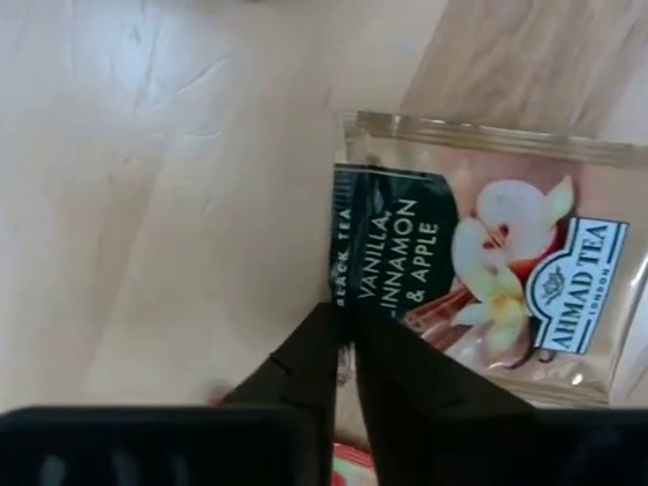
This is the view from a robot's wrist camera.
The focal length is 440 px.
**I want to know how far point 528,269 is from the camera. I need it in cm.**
about 10.1 cm

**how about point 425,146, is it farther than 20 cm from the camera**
no

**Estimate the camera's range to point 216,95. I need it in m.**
about 0.087 m

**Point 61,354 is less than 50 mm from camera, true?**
no

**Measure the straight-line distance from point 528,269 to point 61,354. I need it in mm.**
about 110 mm

